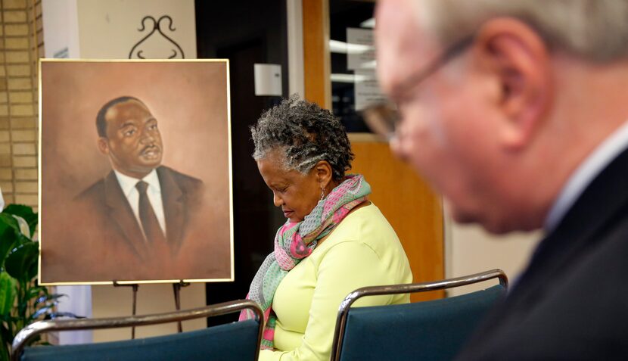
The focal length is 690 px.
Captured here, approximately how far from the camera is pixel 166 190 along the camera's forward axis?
3.07m

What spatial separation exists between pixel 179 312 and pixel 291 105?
100cm

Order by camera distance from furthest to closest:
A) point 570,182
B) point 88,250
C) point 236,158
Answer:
point 236,158
point 88,250
point 570,182

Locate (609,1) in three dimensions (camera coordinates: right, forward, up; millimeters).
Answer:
(181, 419, 109)

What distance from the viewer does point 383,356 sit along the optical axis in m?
1.35

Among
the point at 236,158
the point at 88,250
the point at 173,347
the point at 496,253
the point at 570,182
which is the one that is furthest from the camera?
the point at 496,253

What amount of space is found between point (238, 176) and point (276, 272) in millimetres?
1681

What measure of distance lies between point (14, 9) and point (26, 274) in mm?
1862

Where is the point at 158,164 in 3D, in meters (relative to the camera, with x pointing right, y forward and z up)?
(-0.70, 3.07, 0.07)

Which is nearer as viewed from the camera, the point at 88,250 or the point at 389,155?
the point at 88,250

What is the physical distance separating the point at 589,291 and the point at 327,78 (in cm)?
342

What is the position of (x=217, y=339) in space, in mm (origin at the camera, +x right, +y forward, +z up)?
(-167, 1188, -275)

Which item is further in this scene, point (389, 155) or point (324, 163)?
point (389, 155)

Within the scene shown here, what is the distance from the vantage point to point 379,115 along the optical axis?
575 millimetres

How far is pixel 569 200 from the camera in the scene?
0.43 metres

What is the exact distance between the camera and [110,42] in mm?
3279

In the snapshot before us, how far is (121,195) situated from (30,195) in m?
1.41

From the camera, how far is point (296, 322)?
175 cm

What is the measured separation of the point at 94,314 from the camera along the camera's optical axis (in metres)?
3.29

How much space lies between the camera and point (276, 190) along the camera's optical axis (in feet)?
6.46

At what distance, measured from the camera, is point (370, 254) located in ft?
5.56

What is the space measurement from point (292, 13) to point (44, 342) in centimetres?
209

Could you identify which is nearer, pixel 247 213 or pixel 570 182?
pixel 570 182
